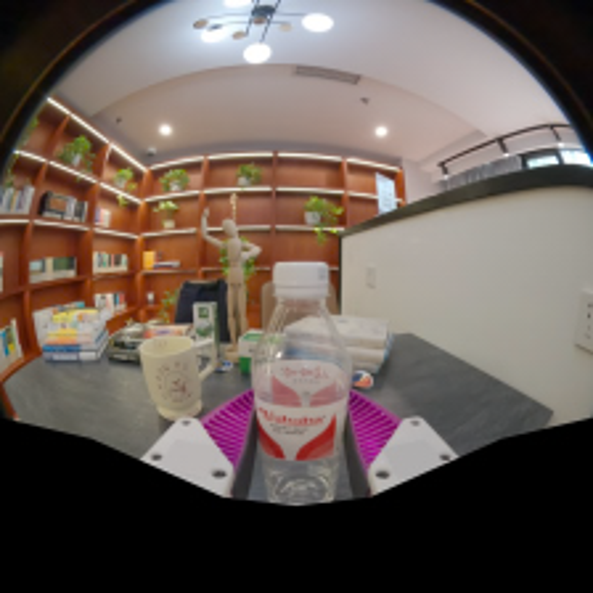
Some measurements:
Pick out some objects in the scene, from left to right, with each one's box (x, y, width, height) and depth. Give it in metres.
wooden bookshelf: [0, 101, 405, 296], 2.161 m
white mug: [140, 336, 74, 85], 0.258 m
book: [143, 251, 13, 19], 2.208 m
green potted plant: [154, 201, 26, 27], 2.166 m
green potted plant: [156, 291, 21, 32], 2.319 m
green potted plant: [159, 169, 32, 24], 2.061 m
black chair: [175, 278, 55, 64], 1.109 m
wooden mannequin figure: [201, 209, 61, 154], 0.495 m
green potted plant: [236, 164, 26, 24], 2.210 m
green white box: [238, 331, 24, 42], 0.448 m
green potted plant: [304, 196, 40, 48], 2.290 m

